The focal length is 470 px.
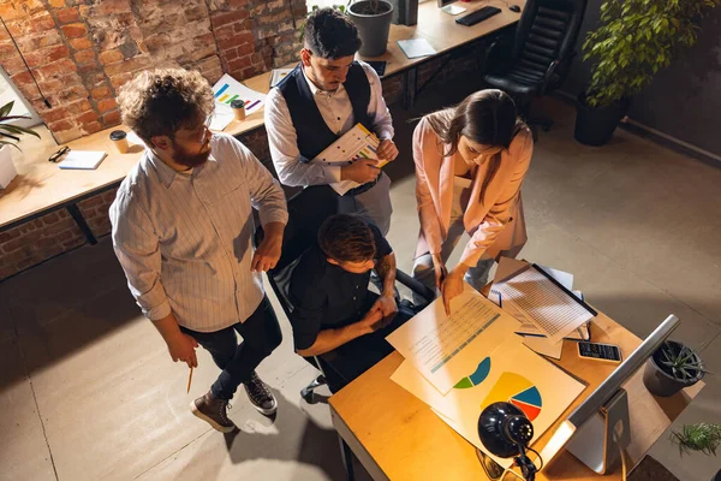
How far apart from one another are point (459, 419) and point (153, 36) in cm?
259

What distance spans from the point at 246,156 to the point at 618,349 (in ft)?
4.72

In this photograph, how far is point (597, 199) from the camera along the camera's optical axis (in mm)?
3314

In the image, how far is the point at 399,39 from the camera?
3.52 meters

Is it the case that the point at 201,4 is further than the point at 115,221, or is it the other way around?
the point at 201,4

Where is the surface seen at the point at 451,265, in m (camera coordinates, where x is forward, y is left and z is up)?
(2.97, -0.57, -0.16)

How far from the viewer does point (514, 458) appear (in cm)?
129

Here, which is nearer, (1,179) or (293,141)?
(293,141)

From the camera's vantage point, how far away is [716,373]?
2.36 metres

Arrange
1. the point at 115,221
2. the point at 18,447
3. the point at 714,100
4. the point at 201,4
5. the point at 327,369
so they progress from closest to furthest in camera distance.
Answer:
the point at 115,221 < the point at 327,369 < the point at 18,447 < the point at 201,4 < the point at 714,100

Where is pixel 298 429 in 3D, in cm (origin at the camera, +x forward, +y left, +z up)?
(227, 30, -91)

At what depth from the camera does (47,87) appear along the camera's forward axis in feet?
8.21

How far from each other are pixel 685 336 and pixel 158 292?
2614mm

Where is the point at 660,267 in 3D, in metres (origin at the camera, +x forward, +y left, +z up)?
(2.86, -1.83, -0.16)

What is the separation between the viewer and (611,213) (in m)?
3.21

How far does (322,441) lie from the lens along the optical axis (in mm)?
2223

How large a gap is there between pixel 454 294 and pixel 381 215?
776 millimetres

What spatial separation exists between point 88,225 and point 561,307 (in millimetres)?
2941

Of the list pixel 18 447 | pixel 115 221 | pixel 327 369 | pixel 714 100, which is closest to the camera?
pixel 115 221

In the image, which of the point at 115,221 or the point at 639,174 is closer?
the point at 115,221

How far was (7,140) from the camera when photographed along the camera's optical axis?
2793 mm

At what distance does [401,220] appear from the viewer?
10.6 ft

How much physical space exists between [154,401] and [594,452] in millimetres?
2041
